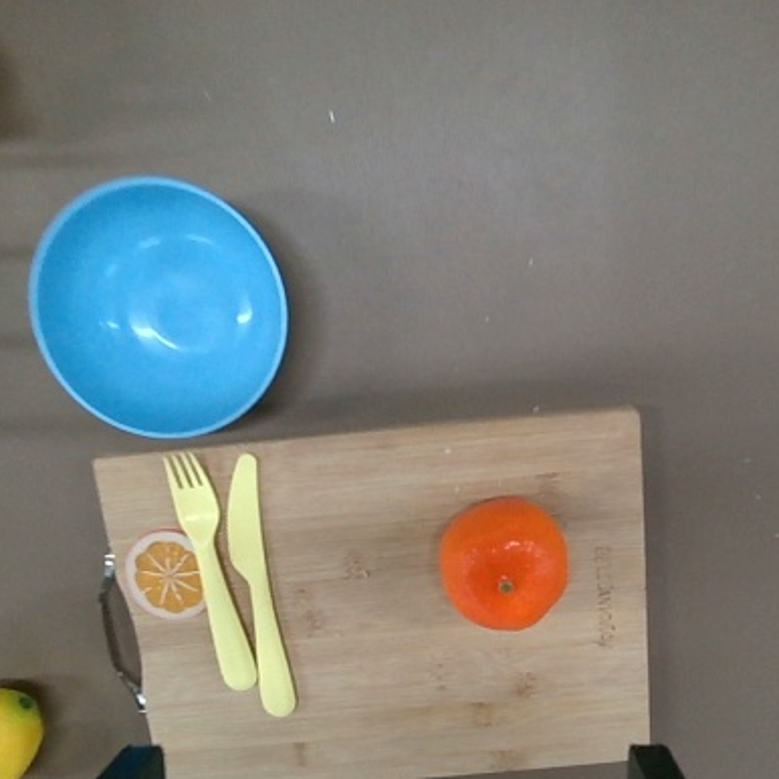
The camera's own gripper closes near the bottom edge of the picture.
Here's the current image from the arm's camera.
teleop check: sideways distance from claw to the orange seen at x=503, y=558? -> 0.040 m to the right.
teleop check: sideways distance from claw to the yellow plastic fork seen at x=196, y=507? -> 0.141 m to the left.
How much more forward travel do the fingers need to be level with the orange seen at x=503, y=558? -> Around 0.261 m forward.
